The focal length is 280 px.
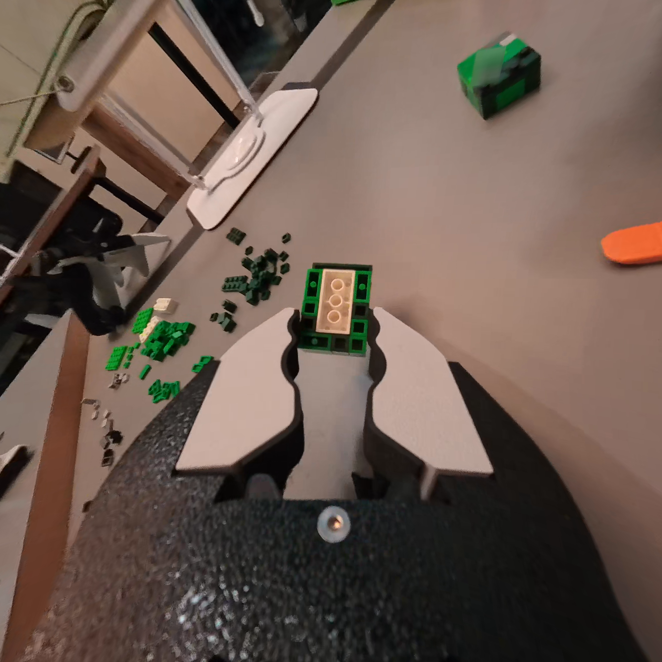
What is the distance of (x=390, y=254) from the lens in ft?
0.606

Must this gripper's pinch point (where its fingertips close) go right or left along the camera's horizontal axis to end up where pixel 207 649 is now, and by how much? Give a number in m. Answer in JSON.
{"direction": "left", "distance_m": 0.017}

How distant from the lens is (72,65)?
25.0 centimetres

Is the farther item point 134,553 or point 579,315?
point 579,315

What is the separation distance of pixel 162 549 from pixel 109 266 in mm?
489

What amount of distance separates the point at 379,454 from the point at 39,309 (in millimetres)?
2659

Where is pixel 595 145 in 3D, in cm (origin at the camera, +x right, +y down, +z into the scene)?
(13.3, -9.3, 13.9)

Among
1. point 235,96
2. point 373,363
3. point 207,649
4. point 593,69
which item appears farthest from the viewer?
point 235,96

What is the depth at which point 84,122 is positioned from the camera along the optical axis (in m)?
1.693

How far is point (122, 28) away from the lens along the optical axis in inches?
10.17

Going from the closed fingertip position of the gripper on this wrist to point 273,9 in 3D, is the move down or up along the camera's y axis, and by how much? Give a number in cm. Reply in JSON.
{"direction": "up", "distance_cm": 296.1}

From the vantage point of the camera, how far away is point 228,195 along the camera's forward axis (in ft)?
1.214

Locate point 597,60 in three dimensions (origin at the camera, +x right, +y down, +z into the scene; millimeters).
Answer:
(150, -153, 157)

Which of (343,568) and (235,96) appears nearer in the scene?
(343,568)

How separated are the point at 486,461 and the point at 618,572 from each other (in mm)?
72

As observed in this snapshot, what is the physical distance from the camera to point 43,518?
263 millimetres

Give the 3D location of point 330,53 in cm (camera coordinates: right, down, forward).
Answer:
(-0.1, -37.8, 37.9)

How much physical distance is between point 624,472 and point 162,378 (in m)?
0.331

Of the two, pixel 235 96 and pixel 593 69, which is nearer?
pixel 593 69

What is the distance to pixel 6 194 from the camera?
180.9 cm

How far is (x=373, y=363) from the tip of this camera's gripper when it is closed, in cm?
4.8

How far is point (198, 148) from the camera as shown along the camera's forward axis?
313.7 cm

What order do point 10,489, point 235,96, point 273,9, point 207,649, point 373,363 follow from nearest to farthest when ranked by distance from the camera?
point 207,649
point 373,363
point 10,489
point 273,9
point 235,96

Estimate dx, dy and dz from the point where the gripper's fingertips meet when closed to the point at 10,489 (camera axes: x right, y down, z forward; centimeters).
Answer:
(-36.2, 18.7, 16.9)

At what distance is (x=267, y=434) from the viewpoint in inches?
2.73

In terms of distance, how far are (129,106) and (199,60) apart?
0.830 m

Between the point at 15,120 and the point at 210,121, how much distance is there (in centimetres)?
366.1
